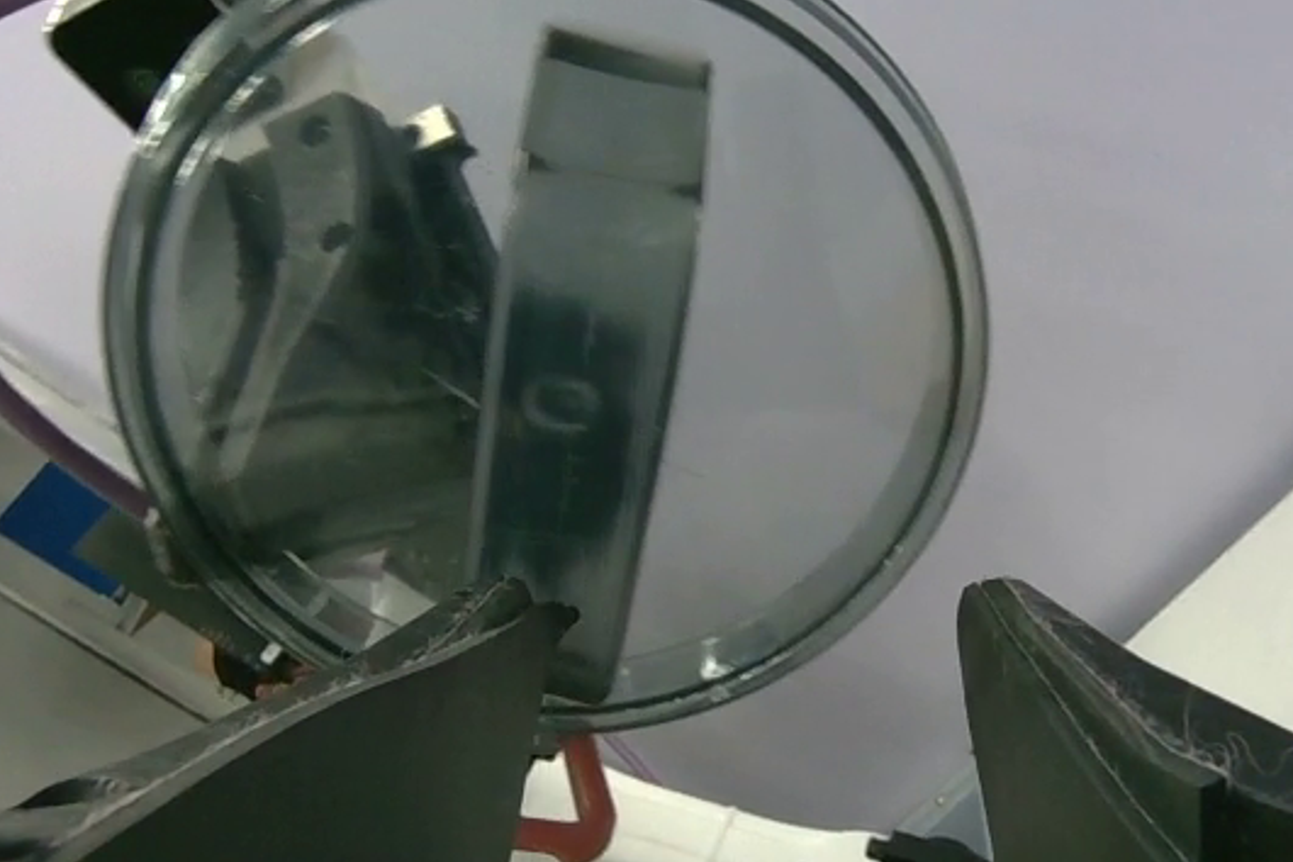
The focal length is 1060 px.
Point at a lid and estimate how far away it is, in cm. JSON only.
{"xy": [546, 327], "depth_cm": 14.7}
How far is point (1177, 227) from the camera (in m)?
0.67
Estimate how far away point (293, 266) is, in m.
0.16
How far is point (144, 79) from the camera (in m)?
0.26
